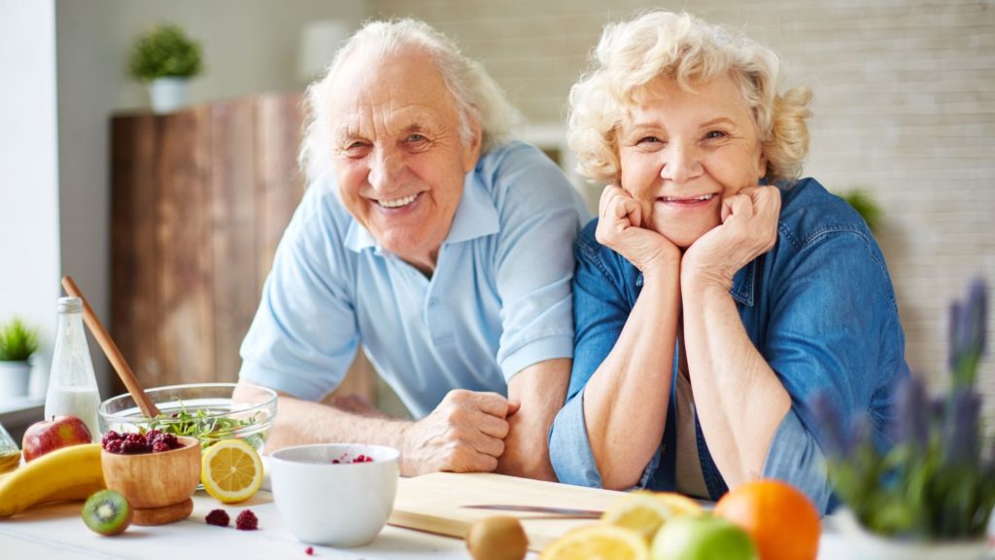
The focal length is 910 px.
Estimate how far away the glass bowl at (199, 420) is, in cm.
132.3
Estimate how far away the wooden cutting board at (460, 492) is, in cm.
116.8
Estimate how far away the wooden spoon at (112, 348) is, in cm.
130.3
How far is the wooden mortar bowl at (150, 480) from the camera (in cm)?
110.9
